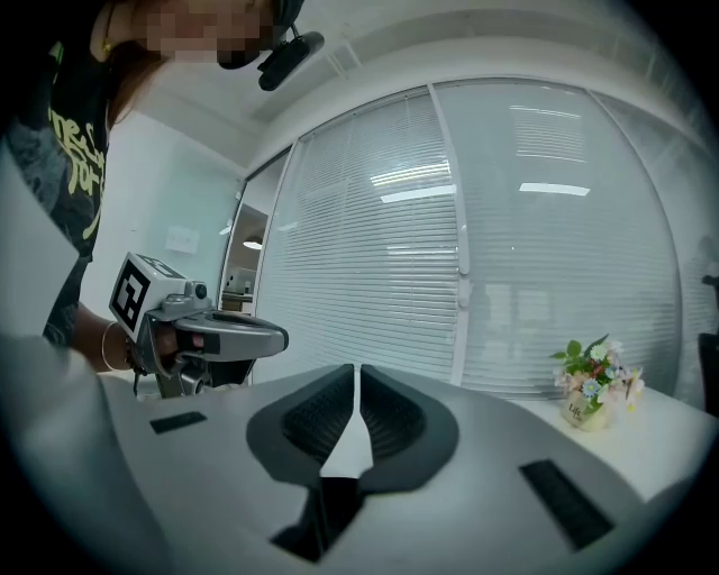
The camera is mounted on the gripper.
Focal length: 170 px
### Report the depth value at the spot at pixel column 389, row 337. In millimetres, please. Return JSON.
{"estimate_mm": 568}

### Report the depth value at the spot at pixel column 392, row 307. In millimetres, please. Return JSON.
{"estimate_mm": 581}

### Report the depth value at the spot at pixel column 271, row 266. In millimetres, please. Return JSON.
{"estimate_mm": 962}

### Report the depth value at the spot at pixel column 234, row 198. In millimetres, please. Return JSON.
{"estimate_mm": 1525}

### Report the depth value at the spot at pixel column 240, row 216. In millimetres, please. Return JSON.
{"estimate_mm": 1632}

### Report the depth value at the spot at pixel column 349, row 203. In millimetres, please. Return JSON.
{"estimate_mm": 753}

